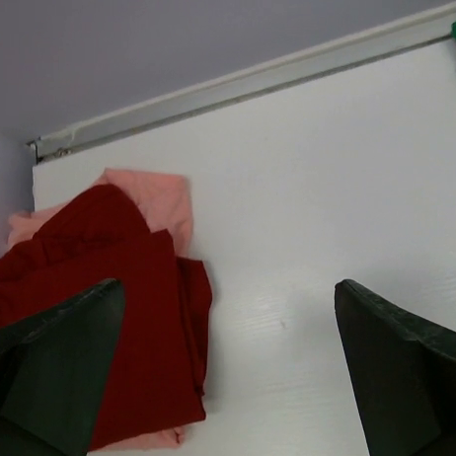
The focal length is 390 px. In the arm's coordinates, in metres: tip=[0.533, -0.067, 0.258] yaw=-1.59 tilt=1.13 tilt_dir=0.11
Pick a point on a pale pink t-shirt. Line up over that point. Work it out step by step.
Pale pink t-shirt: at (159, 196)
Where the gripper would land: (304, 312)
Offset right in the image ≈ -0.147 m
Offset up in the image ≈ 0.123 m
Image right, in the arm's axes = (cos(yaw), sin(yaw)) = (cos(-1.59), sin(-1.59)) = (-0.019, -1.000)
Image up, in the arm's axes = (-sin(yaw), cos(yaw)) = (1.000, -0.019)
Move = offset right × image right + offset up × image up = -0.147 × (-0.019, -1.000) + 0.123 × (1.000, -0.019) = (0.126, 0.145) m
Goal = tip + move = (0.533, -0.067) + (0.126, 0.145) = (0.659, 0.078) m
Length of the move = √(0.126² + 0.145²) = 0.192 m
Lined up before moving (within 0.02 m)? 0.192 ≥ 0.02, so no
